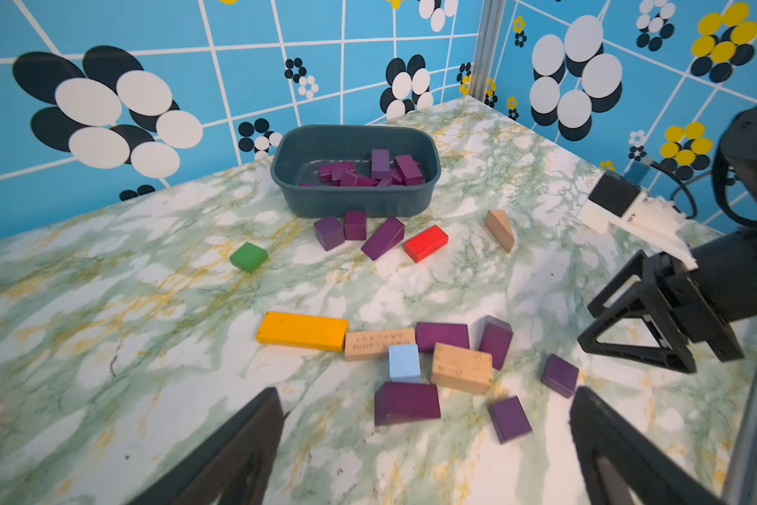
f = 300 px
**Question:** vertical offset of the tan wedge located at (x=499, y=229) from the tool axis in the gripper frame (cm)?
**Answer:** The up/down offset of the tan wedge located at (x=499, y=229) from the tool axis, in the tool frame, is 10.6 cm down.

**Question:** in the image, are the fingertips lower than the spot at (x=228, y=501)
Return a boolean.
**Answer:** False.

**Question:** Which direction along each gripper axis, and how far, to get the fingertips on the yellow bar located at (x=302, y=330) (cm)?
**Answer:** The gripper should go 12.8 cm left, 14.3 cm down and 17.9 cm forward.

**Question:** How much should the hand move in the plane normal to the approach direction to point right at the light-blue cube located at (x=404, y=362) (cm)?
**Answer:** Move 1.5 cm left and 15.1 cm down.

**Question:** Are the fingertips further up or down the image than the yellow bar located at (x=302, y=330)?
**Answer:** The fingertips are further down in the image.

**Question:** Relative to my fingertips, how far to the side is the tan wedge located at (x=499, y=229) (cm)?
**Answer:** 11.9 cm right, roughly.

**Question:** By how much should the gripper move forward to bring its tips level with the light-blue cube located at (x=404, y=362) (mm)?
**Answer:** It's 147 mm.

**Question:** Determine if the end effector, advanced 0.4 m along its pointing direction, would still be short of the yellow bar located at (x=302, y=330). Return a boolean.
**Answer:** false

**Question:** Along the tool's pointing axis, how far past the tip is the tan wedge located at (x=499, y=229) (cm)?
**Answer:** 33.6 cm forward.

